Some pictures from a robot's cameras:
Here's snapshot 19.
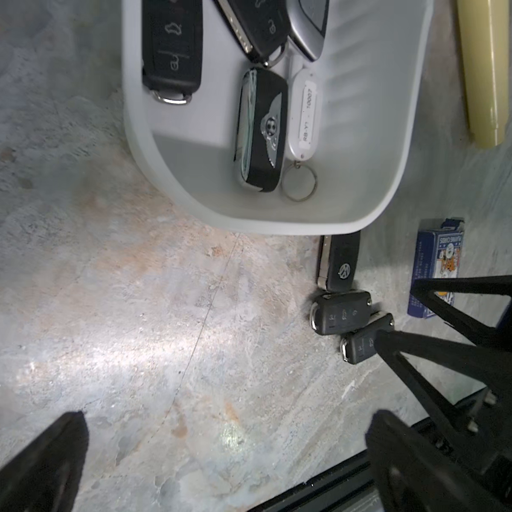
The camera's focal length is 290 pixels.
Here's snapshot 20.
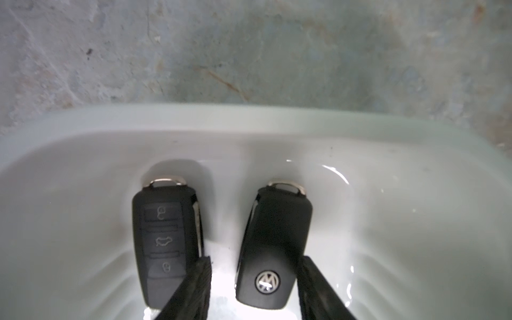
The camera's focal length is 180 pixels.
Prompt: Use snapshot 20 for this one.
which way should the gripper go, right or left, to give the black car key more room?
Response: Right.

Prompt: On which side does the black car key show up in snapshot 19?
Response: Right.

